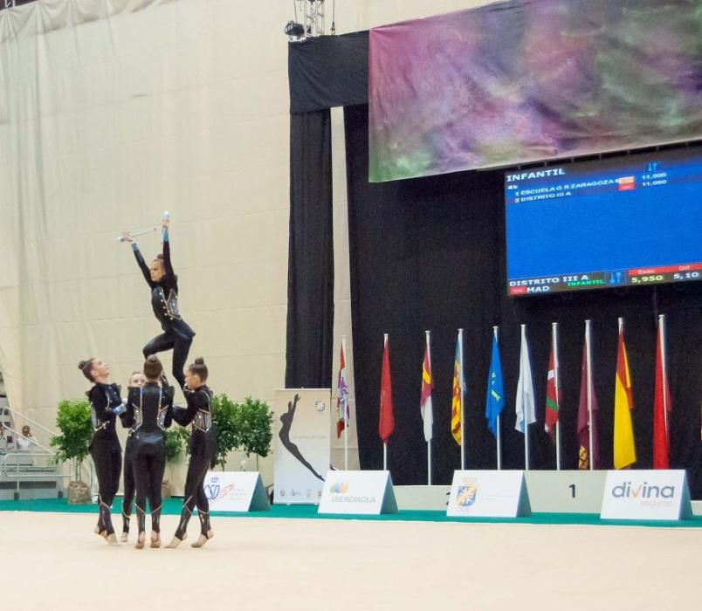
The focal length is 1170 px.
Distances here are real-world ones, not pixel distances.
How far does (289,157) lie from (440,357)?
394 cm

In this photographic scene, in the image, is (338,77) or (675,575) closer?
(675,575)

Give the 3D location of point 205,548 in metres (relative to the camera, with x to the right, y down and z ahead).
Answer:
(-1.03, 1.72, 8.28)

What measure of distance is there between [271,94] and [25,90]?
16.8 ft

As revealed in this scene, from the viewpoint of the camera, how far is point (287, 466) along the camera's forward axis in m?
15.4

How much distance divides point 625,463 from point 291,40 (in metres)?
7.46

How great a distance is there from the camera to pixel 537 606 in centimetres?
470

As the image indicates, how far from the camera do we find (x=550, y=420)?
13.9 meters

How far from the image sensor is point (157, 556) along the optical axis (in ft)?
24.9

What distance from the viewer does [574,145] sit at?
13836mm

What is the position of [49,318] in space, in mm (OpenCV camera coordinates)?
(-5103, 214, 19812)

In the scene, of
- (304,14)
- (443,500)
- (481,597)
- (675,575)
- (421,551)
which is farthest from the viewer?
(304,14)

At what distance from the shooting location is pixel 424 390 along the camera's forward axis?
1471 centimetres

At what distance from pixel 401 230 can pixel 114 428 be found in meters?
7.55

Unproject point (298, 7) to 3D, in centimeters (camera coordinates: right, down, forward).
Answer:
(-79, -448, 1761)

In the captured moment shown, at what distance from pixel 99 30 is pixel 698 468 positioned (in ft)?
39.9

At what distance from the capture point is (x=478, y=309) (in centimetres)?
1526

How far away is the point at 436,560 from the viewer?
6879mm

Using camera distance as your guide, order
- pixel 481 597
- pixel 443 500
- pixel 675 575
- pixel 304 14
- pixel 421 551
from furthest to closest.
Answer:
pixel 304 14 > pixel 443 500 > pixel 421 551 > pixel 675 575 > pixel 481 597

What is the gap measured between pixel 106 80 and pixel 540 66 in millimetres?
8391

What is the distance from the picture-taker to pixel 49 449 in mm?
19500

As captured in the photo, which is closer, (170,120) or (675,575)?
(675,575)
